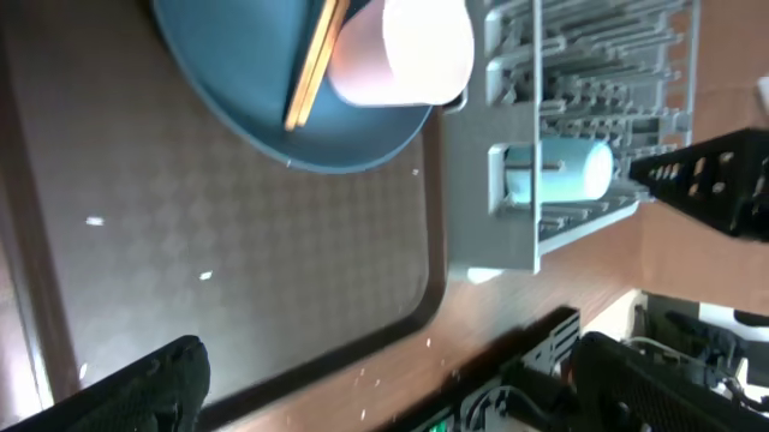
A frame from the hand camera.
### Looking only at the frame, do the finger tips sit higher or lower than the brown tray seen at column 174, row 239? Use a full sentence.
In the frame, the finger tips appear lower than the brown tray seen at column 174, row 239.

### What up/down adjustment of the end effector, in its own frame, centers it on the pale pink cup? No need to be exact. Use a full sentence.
Measured in the wrist cam image, the pale pink cup's vertical distance from the end effector's aim line is 61 mm up.

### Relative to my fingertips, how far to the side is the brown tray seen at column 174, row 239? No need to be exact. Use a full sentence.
To line the gripper up with the brown tray, it needs to move 126 mm to the left.

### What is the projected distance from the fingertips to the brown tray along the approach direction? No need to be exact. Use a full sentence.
The forward offset of the brown tray from the gripper's fingertips along the gripper's pointing direction is 131 mm.

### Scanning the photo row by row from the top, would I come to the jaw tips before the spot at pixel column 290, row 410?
Yes.

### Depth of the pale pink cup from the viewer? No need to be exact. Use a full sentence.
The estimated depth of the pale pink cup from the camera is 223 mm.

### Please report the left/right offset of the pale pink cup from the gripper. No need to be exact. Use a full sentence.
Taken left-right from the claw, the pale pink cup is located 10 mm to the right.

